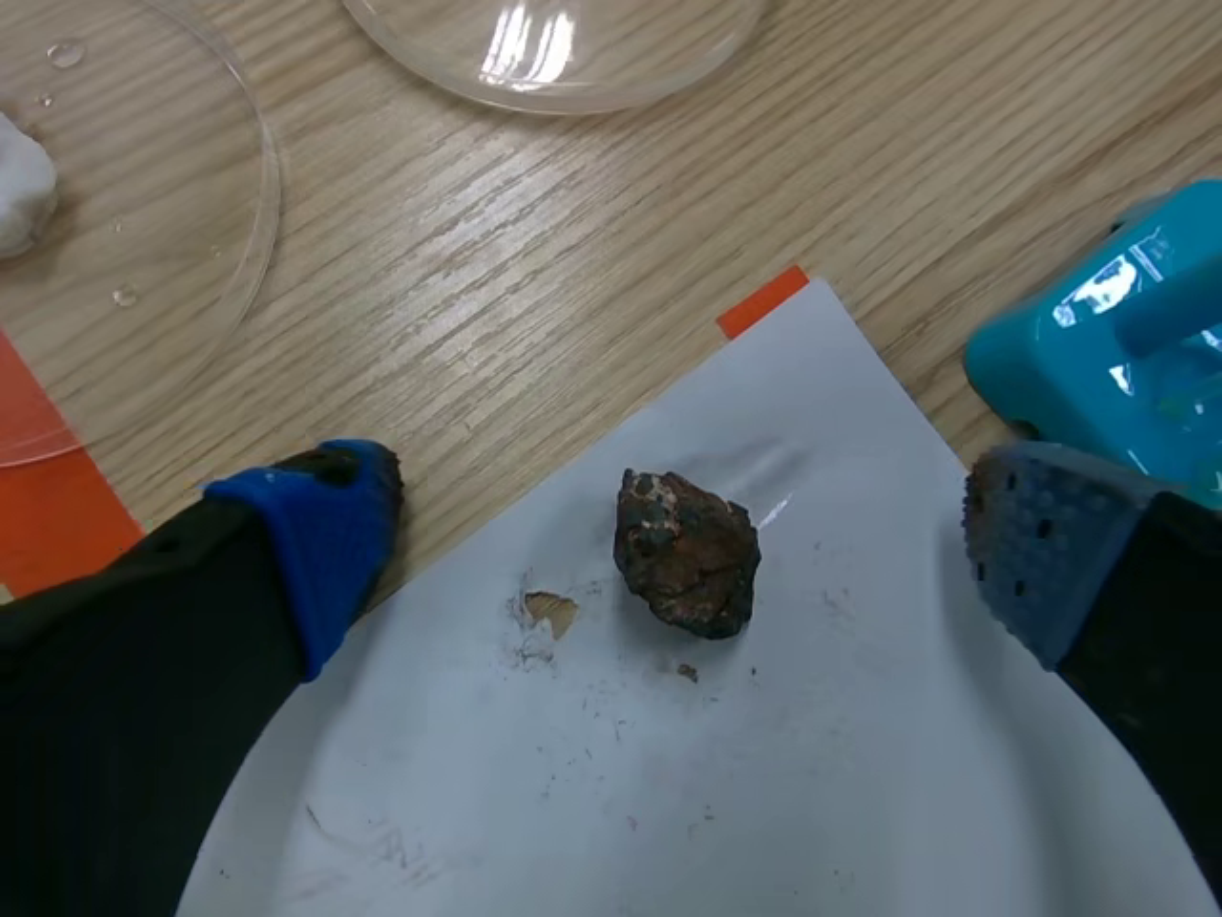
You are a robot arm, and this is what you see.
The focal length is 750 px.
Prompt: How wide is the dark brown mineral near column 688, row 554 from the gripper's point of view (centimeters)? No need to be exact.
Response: 2 centimeters

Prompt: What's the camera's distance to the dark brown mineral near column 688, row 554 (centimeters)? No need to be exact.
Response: 10 centimeters

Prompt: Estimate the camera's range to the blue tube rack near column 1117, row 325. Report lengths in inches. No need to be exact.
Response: 5 inches

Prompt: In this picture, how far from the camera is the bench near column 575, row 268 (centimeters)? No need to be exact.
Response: 13 centimeters

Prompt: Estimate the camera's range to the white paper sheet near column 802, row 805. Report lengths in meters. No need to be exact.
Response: 0.12 meters

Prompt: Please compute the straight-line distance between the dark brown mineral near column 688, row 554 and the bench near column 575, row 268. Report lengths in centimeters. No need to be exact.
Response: 6 centimeters

